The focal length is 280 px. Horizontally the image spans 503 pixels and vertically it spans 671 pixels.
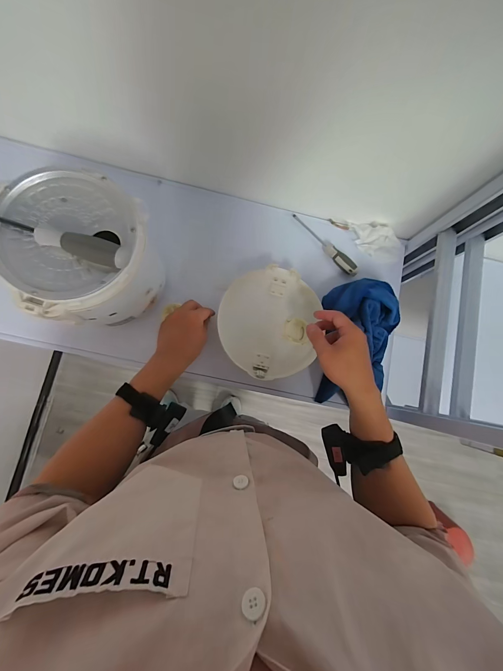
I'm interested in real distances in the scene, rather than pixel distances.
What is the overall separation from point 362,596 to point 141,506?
0.180 meters

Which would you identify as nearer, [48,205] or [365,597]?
[365,597]

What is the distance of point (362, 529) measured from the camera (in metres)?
0.242

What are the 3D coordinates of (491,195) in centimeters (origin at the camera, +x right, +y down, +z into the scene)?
(39.6, -23.1, 46.1)

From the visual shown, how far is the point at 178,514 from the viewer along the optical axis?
233 mm

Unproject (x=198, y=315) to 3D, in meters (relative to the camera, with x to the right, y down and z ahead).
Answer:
(-0.091, -0.034, 0.480)

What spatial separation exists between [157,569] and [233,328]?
377mm

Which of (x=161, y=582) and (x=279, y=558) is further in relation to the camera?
(x=279, y=558)

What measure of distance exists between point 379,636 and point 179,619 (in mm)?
129

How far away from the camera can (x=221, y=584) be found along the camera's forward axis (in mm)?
180

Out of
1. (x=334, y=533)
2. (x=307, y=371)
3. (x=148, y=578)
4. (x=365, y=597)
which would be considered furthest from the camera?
(x=307, y=371)

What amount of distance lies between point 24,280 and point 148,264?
20.7 centimetres

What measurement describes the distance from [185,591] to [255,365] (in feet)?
1.213

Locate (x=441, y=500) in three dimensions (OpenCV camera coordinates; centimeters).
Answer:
(104.9, 91.0, 154.2)

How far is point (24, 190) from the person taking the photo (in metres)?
0.374

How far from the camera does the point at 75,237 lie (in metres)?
0.354

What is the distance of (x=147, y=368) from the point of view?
441mm

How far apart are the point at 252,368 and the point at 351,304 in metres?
0.222

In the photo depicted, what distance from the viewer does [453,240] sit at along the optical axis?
553mm

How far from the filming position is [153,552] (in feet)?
0.635

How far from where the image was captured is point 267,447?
35.0cm

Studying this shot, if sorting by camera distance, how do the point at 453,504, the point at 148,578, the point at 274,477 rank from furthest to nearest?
1. the point at 453,504
2. the point at 274,477
3. the point at 148,578

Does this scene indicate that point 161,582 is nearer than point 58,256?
Yes
